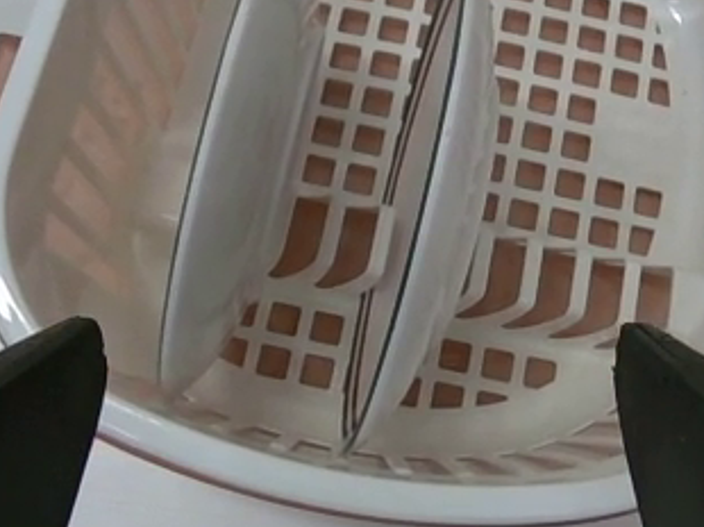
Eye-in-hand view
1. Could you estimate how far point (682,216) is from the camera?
From where the picture was taken, point (682,216) is about 18.2 inches away.
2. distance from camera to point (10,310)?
The distance between the lens and point (10,310) is 11.4 inches.
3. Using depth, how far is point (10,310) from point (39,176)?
The distance from point (10,310) to point (39,176) is 2.2 inches.
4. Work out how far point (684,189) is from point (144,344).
The direct distance between point (684,189) and point (144,344) works out to 11.3 inches.
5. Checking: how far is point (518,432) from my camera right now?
The distance between the lens and point (518,432) is 16.9 inches.
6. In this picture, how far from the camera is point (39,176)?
From the look of it, point (39,176) is 12.6 inches from the camera.
